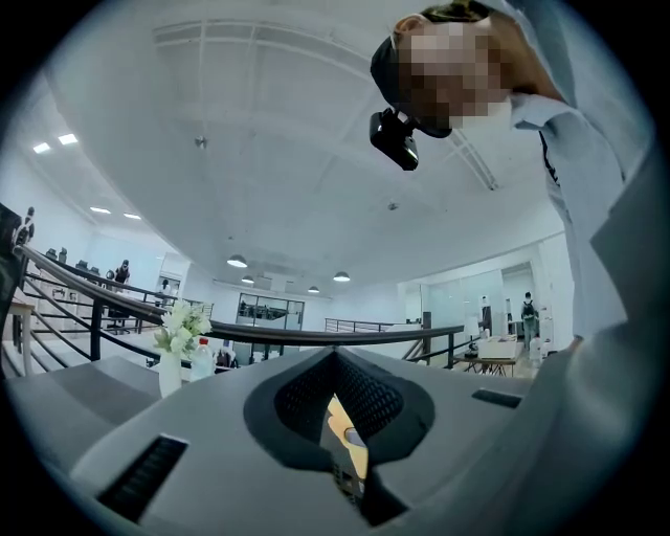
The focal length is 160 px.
When you look at this photo, can you tell me which of the two, the spot at pixel column 448, row 364 or the spot at pixel column 298, row 258, is positioned farther away from the camera that took it?
Farther: the spot at pixel column 298, row 258

Give the 3D distance separating the spot at pixel column 360, row 176 and the spot at pixel column 448, row 364.
About 312cm apart.

What's the camera depth reading for the spot at pixel column 371, row 224?
396cm.

I want to know how far the spot at pixel column 336, row 211 is from the camera.
360cm, roughly.

In the actual world, the spot at pixel column 298, row 258 is how far from the spot at pixel column 336, row 211?
About 276cm.

Can you tell if the spot at pixel column 451, row 304 is more than 300cm away from the camera?
yep

For the log: distance between the spot at pixel column 451, row 304 and the spot at pixel column 371, row 224?
Roughly 350cm in a straight line.

